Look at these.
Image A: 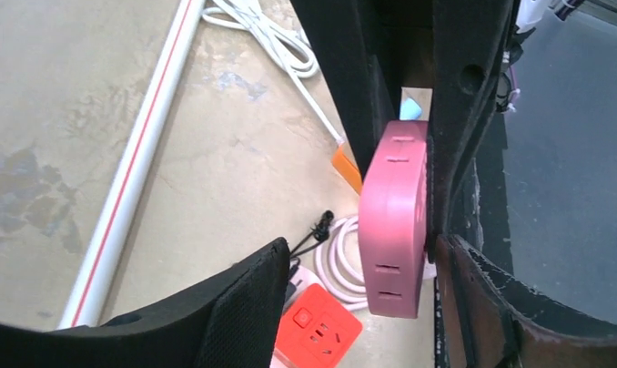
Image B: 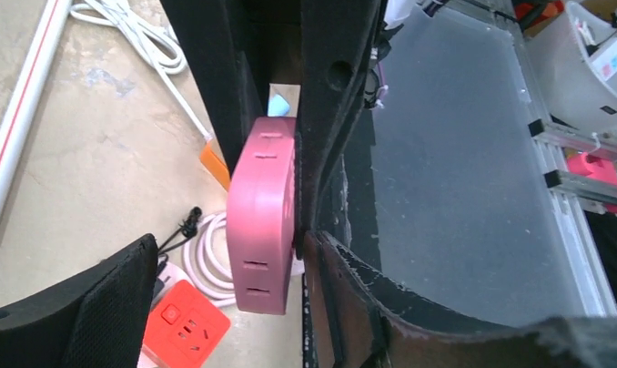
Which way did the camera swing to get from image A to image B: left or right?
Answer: Right.
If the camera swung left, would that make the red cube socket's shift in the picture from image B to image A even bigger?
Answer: Yes.
